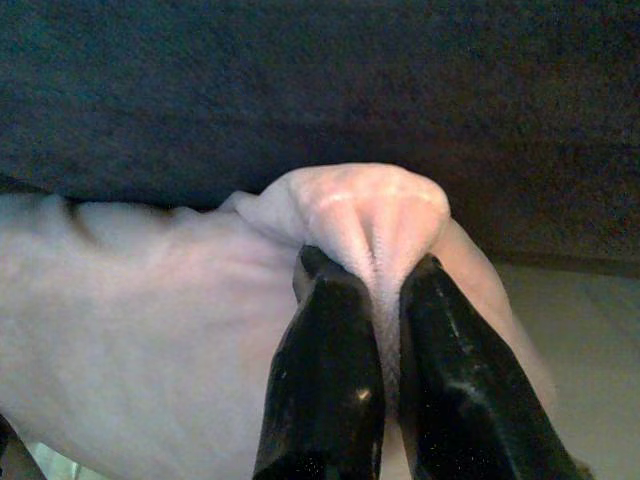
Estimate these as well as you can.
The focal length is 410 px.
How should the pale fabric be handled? Pinch a fold and lift gently.
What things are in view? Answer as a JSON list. ["pale cloth", "black gripper fingers", "dark fabric-like surface", "pale floor-like surface"]
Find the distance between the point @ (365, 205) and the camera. 8.7 centimeters
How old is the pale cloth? Can't tell from the photo.
